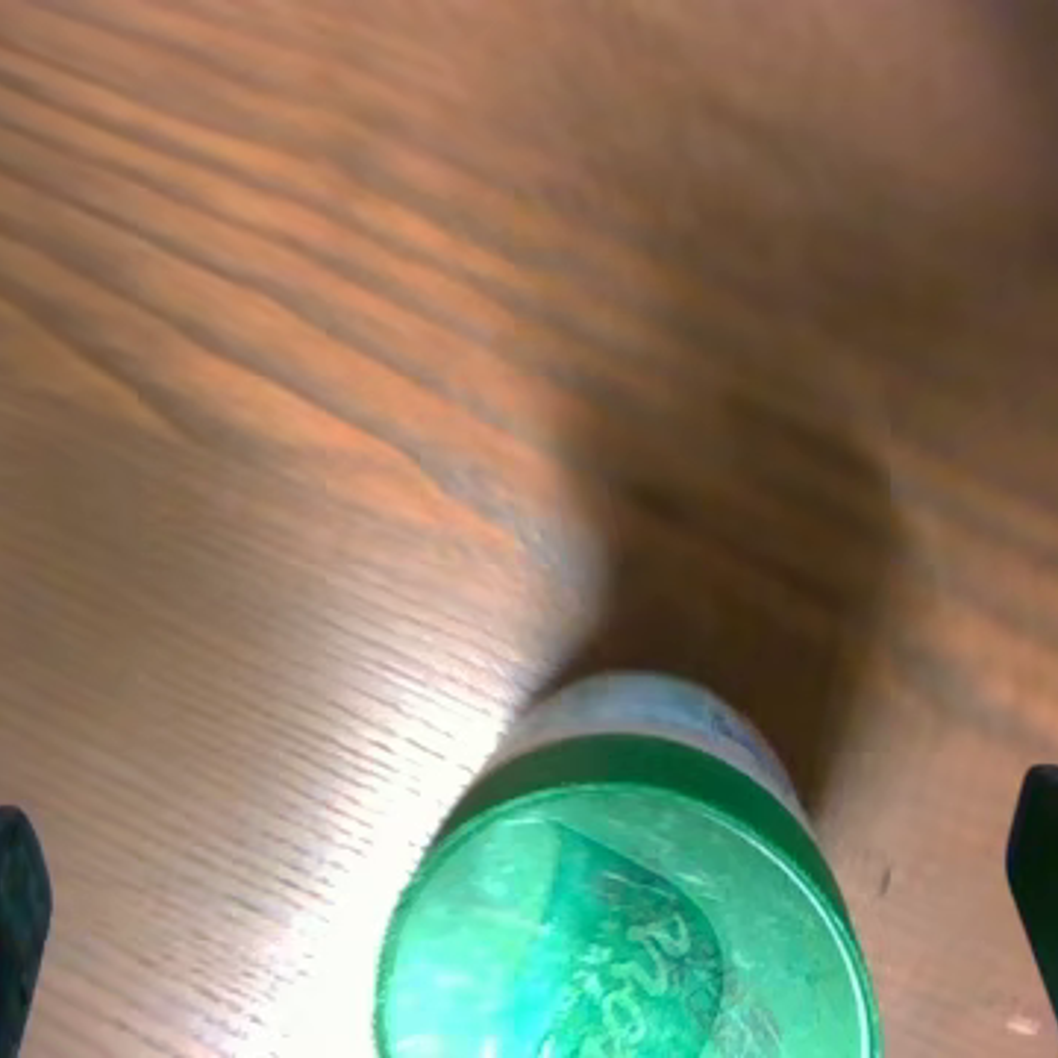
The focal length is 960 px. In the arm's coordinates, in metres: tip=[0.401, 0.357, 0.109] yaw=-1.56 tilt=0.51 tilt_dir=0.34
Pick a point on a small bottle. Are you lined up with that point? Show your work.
Small bottle: pixel (621, 924)
Where the gripper would land: (549, 799)
Gap right in the picture ≈ 0.010 m
Gap up in the picture ≈ -0.015 m
Picture right, in the arm's axes = (cos(yaw), sin(yaw)) = (cos(-1.56), sin(-1.56)) = (0.011, -1.000)
Picture up, in the arm's axes = (-sin(yaw), cos(yaw)) = (1.000, 0.011)
Move = gap right × picture right + gap up × picture up = 0.010 × (0.011, -1.000) + (-0.015) × (1.000, 0.011) = (-0.015, -0.010) m
New position = tip + move = (0.401, 0.357) + (-0.015, -0.010) = (0.386, 0.347) m
Length of the move = √((-0.015)² + (-0.010)²) = 0.018 m
Lined up (within 0.02 m)? 0.018 < 0.02, so yes
